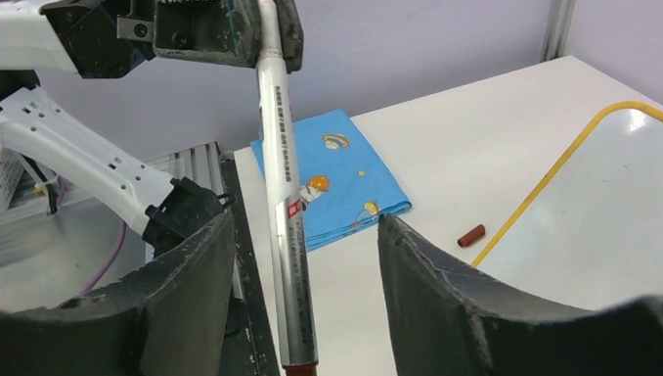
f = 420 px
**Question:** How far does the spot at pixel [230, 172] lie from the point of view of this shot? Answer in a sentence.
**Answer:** It's 73.2 cm away.

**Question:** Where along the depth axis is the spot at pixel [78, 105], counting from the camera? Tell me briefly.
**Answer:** Depth: 68.3 cm.

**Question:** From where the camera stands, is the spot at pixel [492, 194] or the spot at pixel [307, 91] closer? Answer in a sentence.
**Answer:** The spot at pixel [492, 194] is closest.

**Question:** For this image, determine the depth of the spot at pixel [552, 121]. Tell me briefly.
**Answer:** About 71.8 cm.

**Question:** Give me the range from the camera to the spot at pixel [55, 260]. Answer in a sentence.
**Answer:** The camera is 62.3 cm from the spot at pixel [55, 260].

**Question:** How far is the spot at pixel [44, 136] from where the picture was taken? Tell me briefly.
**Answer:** Roughly 42.2 cm from the viewpoint.

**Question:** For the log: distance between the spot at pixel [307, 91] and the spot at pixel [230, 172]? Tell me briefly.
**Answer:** Roughly 21.5 cm in a straight line.

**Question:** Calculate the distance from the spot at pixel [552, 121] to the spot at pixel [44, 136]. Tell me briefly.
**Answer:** ~73.4 cm

